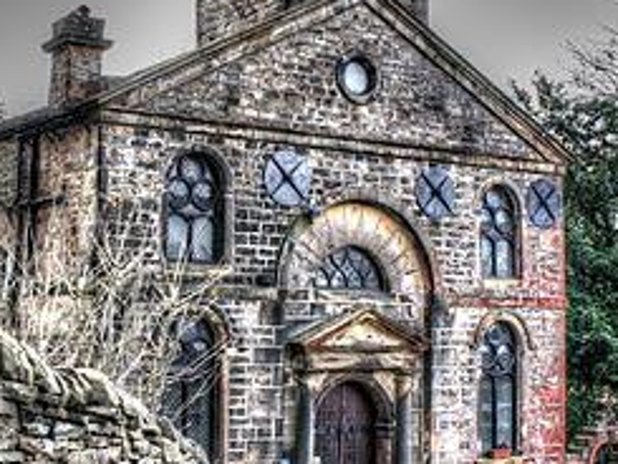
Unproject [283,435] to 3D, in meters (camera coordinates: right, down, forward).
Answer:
(-0.25, 1.97, 12.40)

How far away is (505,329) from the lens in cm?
1426

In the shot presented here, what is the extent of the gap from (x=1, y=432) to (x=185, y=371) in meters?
7.05

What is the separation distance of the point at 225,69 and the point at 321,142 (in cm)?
130

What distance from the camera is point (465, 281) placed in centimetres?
1380

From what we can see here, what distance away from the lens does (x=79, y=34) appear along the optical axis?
10.2 m

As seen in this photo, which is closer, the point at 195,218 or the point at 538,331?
the point at 195,218

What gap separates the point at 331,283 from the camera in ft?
42.3

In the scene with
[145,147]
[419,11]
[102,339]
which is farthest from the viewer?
[419,11]

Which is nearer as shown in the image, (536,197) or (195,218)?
(195,218)

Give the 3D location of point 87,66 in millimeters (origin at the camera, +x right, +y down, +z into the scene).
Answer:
(-1917, -1426, 10699)

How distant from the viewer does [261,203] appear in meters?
12.2

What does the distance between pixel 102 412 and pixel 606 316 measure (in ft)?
36.7

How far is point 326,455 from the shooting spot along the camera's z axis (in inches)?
514

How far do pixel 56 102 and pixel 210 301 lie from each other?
7.74 ft

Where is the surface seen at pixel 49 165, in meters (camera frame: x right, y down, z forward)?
(-2.36, -0.60, 11.30)

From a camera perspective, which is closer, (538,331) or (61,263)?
(61,263)

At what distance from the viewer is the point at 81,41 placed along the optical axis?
10.4 meters

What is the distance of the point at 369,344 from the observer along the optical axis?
13.0 m

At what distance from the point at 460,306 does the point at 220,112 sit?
361cm

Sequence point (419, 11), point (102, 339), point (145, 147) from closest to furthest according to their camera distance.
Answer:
point (102, 339)
point (145, 147)
point (419, 11)

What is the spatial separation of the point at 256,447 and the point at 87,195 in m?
2.99

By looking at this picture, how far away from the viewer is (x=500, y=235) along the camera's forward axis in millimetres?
14234
